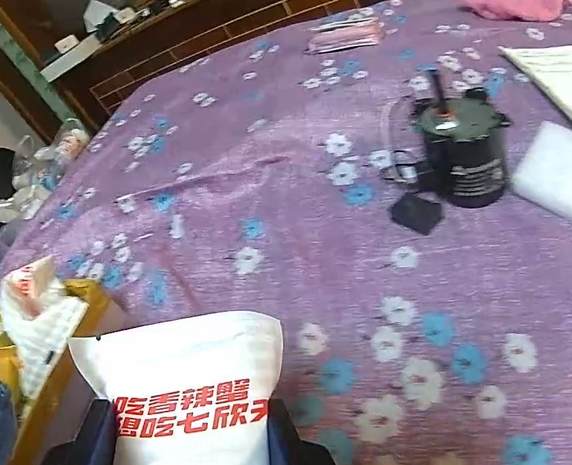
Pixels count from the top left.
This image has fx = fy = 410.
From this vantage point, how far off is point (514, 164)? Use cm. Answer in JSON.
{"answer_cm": 26.0}
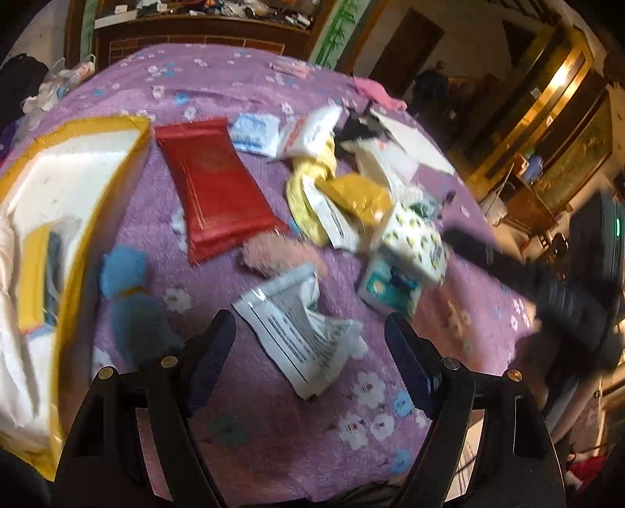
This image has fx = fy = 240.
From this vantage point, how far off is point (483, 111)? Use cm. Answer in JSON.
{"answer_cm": 146.1}
